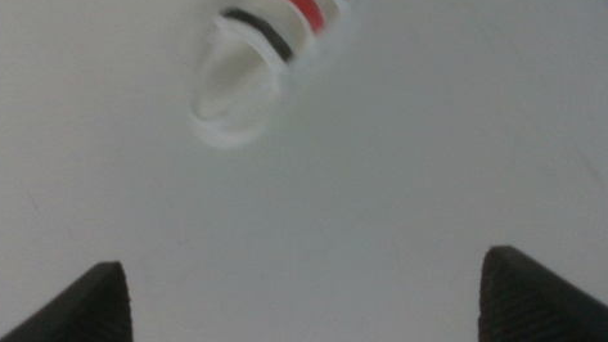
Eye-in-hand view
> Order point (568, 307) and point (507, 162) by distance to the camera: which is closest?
Point (568, 307).
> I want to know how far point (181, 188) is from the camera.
About 32.0 centimeters.
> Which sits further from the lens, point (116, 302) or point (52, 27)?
Point (52, 27).
